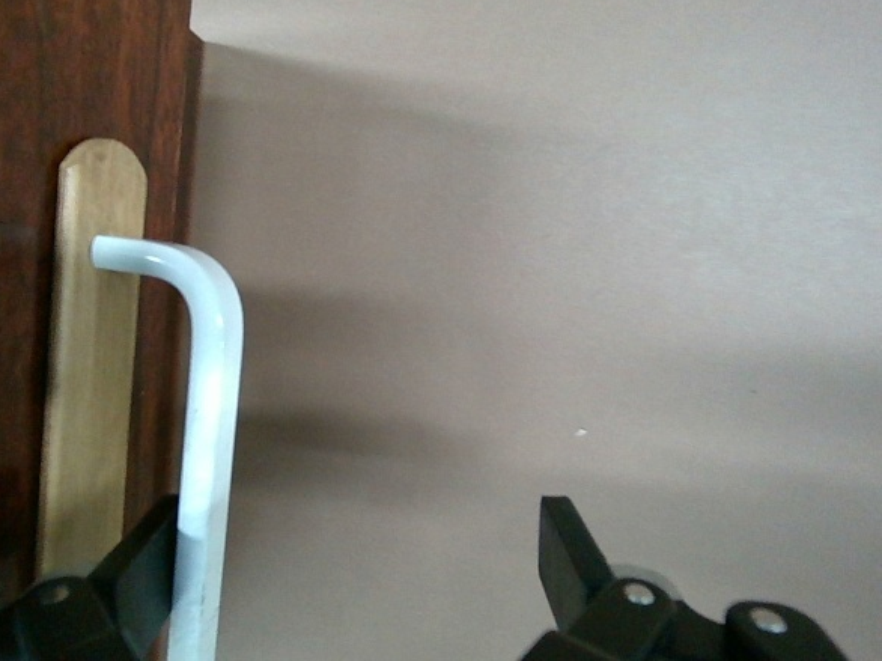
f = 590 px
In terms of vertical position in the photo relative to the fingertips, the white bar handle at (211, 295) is further up.
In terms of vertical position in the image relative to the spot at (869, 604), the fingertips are further up.
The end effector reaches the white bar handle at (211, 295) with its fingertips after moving 33 millimetres to the left, 67 millimetres up and 29 millimetres back.
